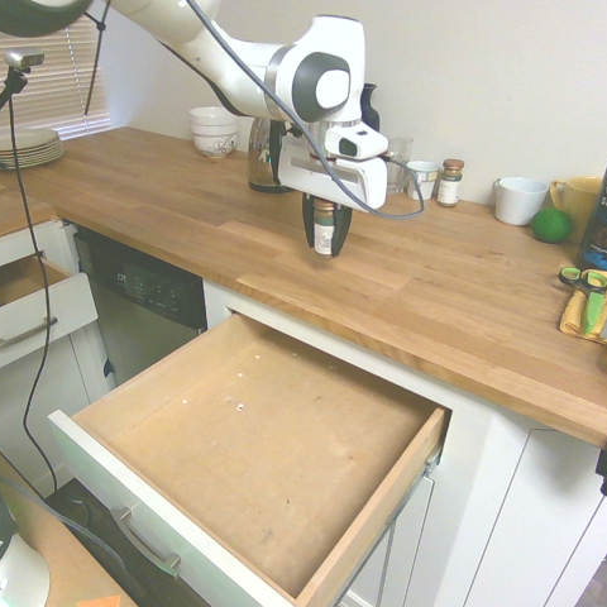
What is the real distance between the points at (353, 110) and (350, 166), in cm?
7.7
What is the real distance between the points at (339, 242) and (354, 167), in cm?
13.9
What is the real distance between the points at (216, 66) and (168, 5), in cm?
20.5
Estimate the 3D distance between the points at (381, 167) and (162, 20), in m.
0.37
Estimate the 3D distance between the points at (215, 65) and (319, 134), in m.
0.17
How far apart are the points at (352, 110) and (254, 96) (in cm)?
14.6
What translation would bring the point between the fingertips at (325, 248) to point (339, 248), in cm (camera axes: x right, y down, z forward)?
2.1, 0.3, -2.4
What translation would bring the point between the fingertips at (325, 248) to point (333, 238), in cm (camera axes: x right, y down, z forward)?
0.9, -1.3, -3.7
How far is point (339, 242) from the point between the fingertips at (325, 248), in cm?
4.0
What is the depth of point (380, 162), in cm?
71.4
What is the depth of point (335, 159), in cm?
74.2
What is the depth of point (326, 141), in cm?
71.4
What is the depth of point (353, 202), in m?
0.75
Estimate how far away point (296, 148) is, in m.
0.79
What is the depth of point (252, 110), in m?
0.68
